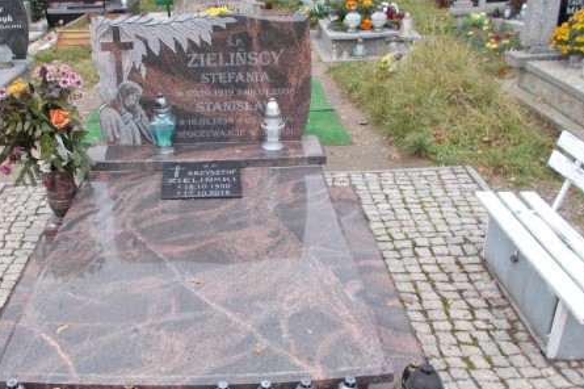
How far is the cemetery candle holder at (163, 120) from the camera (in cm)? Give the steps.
Opposite edges: (163, 95), (163, 153)
True size ≈ 29.3 cm
Size in pixels = 153 - 95 = 58 px
Focal length ≈ 630 px
Distance from the camera = focal length × true size / size in pixels = 630 × 29.3 / 58 = 318.3 cm
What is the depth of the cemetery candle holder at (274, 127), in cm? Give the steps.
Opposite edges: (274, 97), (268, 151)
True size ≈ 26.9 cm
Size in pixels = √((274 - 268)² + (151 - 97)²) = 54 px
Distance from the camera = focal length × true size / size in pixels = 630 × 26.9 / 54 = 313.8 cm
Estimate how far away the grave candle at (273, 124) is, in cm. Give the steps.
Opposite edges: (273, 97), (273, 151)
True size ≈ 26.9 cm
Size in pixels = 151 - 97 = 54 px
Distance from the camera = focal length × true size / size in pixels = 630 × 26.9 / 54 = 313.8 cm
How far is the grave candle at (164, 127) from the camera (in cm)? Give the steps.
Opposite edges: (163, 95), (163, 153)
True size ≈ 29.0 cm
Size in pixels = 153 - 95 = 58 px
Distance from the camera = focal length × true size / size in pixels = 630 × 29.0 / 58 = 315.0 cm
